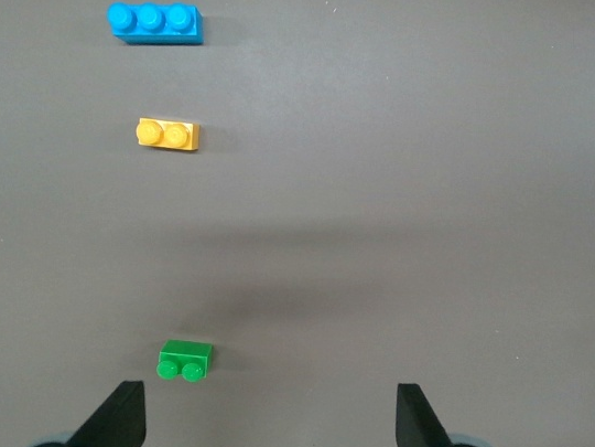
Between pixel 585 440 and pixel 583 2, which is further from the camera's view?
pixel 585 440

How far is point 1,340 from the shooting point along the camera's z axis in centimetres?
58.0

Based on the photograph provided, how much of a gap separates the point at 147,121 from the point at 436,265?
16.13 inches

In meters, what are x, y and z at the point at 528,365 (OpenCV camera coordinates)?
(0.334, 0.206, 0.608)

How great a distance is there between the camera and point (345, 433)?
0.62 m

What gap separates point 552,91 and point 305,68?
1.031ft

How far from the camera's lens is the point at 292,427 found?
0.62 metres

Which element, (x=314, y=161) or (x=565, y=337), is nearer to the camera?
(x=314, y=161)

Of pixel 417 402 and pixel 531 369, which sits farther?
pixel 531 369

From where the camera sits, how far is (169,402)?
604 mm

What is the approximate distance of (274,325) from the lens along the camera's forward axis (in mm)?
586

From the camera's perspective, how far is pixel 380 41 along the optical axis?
522 millimetres

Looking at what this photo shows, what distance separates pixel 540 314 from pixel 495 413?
163mm

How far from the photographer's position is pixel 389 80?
53.0 cm

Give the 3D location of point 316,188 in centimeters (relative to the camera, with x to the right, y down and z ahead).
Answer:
(2.5, -4.5, 55.3)

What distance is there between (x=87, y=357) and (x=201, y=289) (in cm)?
18.9

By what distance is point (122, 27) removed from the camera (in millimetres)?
463
